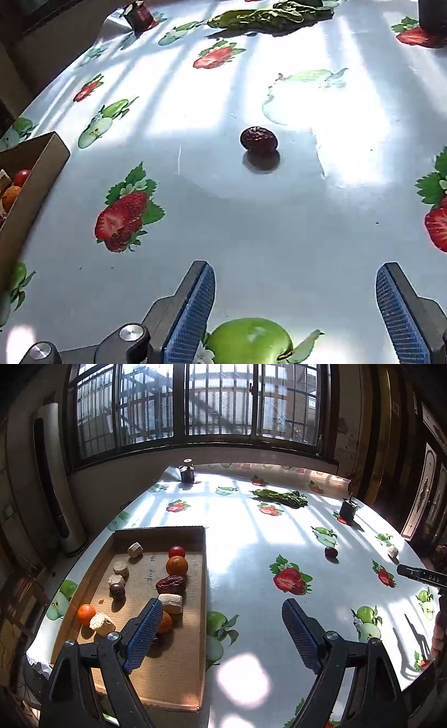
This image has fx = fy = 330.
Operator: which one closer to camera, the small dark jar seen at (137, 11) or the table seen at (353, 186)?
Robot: The table.
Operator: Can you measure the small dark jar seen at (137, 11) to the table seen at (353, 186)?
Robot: Around 26.4 inches.
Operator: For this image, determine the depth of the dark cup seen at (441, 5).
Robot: Around 10.7 inches.
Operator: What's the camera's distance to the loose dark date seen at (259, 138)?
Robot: Around 9.9 inches.
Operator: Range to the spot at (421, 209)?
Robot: Around 6.9 inches.
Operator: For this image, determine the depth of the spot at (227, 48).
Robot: Around 17.1 inches.
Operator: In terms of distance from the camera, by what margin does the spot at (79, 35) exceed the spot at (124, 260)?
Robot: Around 53.1 inches.
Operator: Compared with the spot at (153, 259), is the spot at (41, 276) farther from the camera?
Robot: Yes.
